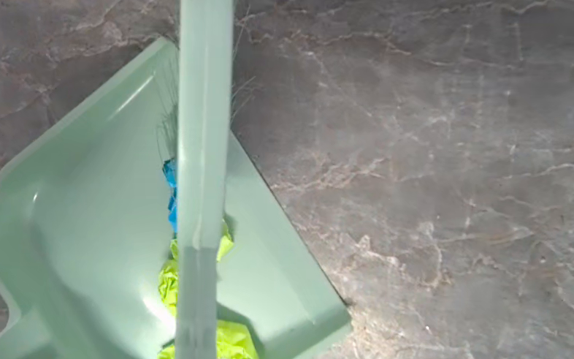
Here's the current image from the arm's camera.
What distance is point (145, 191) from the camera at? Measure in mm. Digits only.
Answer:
232
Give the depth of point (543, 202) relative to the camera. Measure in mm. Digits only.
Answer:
213
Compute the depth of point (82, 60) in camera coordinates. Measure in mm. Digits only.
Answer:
223
